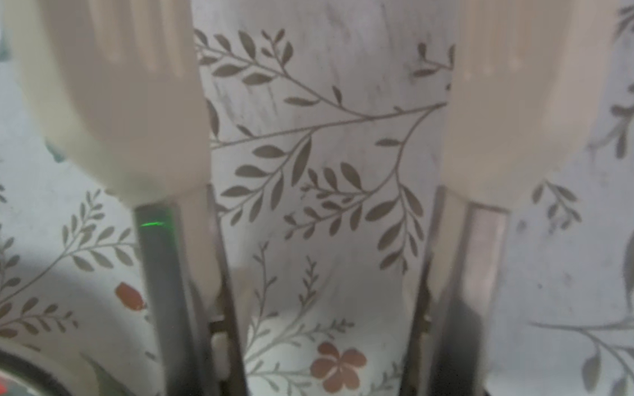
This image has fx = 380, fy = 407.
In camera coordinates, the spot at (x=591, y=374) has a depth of 9.8 cm.
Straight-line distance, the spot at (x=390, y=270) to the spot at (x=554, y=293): 4.0 cm.
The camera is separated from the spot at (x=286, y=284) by 10.8 cm.
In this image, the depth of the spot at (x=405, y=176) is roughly 9.6 cm.
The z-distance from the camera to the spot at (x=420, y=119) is 9.3 cm.
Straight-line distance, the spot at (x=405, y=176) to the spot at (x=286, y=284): 4.3 cm.
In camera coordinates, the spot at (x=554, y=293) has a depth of 9.5 cm.
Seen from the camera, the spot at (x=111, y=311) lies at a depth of 12.0 cm.
